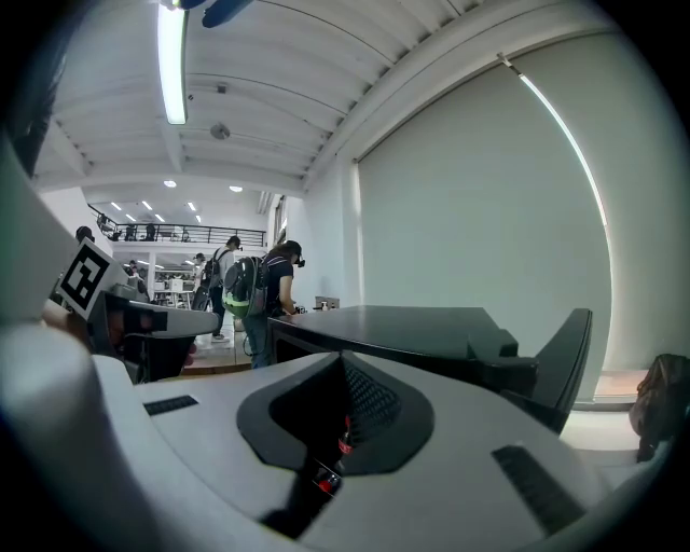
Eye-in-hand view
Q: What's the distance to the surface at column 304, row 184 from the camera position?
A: 2.25 metres
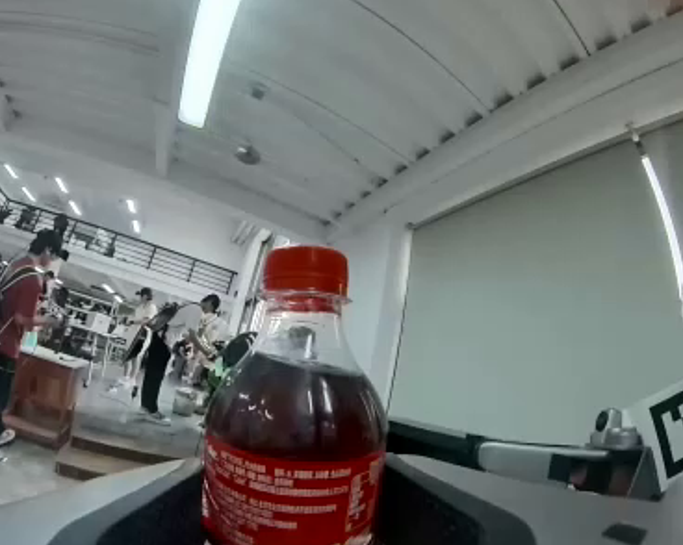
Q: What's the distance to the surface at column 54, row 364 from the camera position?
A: 1.28 metres
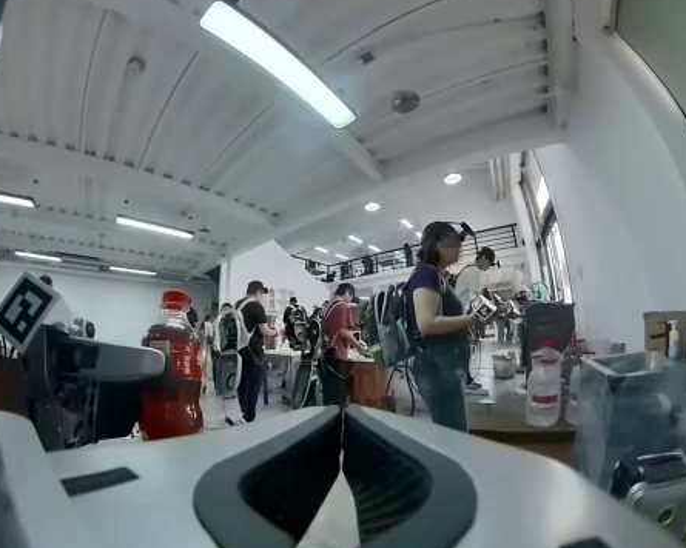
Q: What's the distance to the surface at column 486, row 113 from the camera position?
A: 1.67 metres
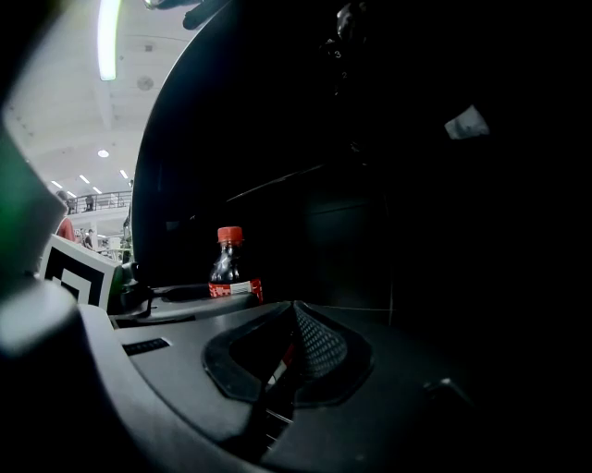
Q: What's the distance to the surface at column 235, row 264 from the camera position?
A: 0.15 metres
